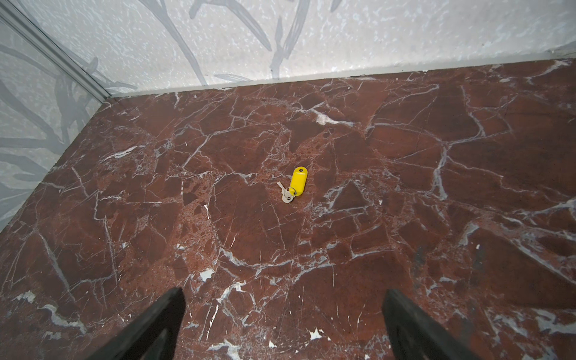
Is the spot at pixel (396, 298) further away from the camera than the spot at pixel (203, 210)?

No

Please tell me the depth of the distant small yellow-tagged key at pixel (299, 182) as seen from the camera. (Unit: cm)

31

Is the spot at pixel (78, 291) nearer the camera than the spot at pixel (506, 321), or is it the reverse?

spot at pixel (506, 321)

How far away from the viewer does the spot at pixel (303, 196) sit? (Unit: cm)

30

